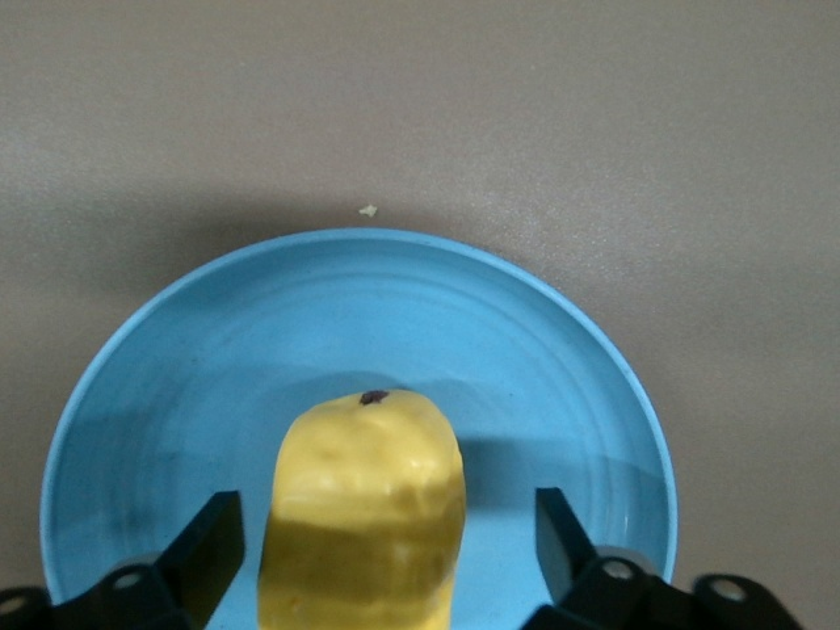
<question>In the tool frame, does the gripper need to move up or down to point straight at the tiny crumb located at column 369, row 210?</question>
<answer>up</answer>
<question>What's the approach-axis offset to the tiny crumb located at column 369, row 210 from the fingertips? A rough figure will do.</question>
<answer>~1 centimeter</answer>
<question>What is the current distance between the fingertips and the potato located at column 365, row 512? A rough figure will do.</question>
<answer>~4 centimeters</answer>
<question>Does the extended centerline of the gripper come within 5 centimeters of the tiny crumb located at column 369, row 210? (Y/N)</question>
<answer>N</answer>
